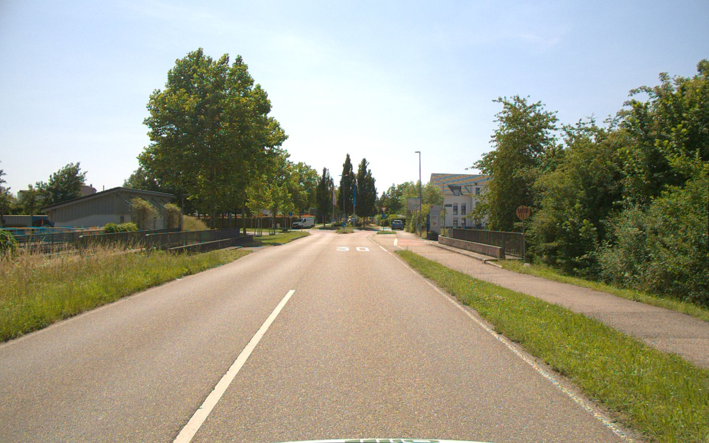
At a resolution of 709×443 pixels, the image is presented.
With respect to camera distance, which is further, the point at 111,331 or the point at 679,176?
the point at 679,176

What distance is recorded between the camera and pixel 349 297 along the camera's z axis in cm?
1133

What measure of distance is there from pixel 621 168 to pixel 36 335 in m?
16.8

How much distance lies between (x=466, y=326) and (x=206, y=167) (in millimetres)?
33044

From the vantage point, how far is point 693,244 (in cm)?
1322

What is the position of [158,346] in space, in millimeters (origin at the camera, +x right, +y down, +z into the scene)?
(-2370, 1438, 6996)

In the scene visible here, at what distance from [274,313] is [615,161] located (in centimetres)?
1496

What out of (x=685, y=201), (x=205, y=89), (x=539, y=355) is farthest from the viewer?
(x=205, y=89)

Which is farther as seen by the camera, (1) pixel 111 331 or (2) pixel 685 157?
(2) pixel 685 157

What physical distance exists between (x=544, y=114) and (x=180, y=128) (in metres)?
24.1

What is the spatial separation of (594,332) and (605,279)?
414 inches

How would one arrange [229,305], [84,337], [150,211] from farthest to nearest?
[150,211] → [229,305] → [84,337]

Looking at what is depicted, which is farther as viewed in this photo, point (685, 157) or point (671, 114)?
point (671, 114)

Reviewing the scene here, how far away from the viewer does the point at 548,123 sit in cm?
3690

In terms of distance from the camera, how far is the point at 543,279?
1688 cm

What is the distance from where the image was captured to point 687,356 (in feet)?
23.2

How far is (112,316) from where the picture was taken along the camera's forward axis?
926 cm

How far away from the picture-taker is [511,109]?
35551 millimetres

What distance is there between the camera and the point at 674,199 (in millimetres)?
14540

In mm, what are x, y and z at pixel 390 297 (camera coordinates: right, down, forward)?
(581, 1461, 11430)

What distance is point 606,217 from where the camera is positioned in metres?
19.2

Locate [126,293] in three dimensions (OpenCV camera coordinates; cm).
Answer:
(-463, 143, 1181)

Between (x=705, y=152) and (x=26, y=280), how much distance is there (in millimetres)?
17365
